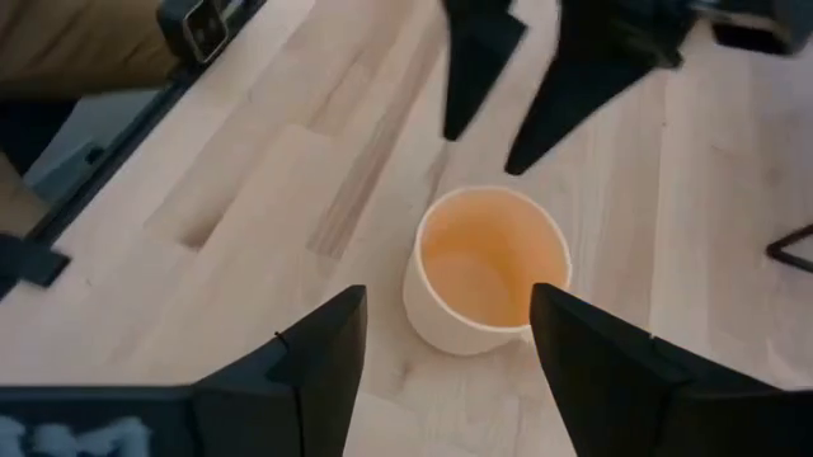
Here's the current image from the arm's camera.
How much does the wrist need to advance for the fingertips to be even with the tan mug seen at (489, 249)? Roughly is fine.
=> Approximately 7 in
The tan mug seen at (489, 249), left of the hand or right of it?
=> Right
